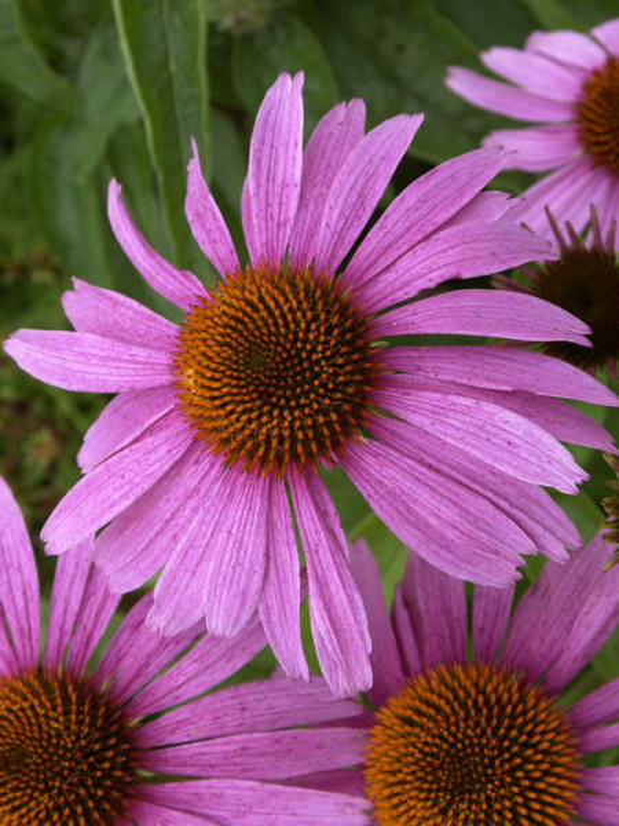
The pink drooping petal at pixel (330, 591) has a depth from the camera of 8.3 inches.
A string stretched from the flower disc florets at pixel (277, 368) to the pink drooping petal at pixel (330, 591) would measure 1.4 inches.
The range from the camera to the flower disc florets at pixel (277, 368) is 8.5 inches.
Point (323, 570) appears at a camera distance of 8.4 inches.
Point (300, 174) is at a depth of 8.5 inches.
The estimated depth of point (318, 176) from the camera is 8.7 inches.
